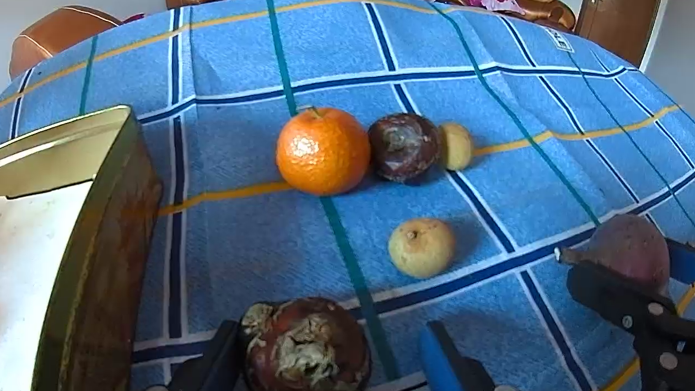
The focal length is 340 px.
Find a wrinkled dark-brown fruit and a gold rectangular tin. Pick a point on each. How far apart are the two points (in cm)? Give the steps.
Wrinkled dark-brown fruit: at (306, 355), depth ≈ 9.2 cm
Gold rectangular tin: at (65, 218), depth ≈ 15.2 cm
Difference across the image ≈ 15.6 cm
Depth difference = 15.2 − 9.2 = 6.0 cm
Straight-line distance = √(difference across the image² + depth difference²) = √(15.6² + 6.0²) = 16.7 cm
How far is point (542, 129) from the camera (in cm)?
20.6
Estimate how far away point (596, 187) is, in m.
0.17
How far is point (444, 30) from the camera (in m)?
0.23
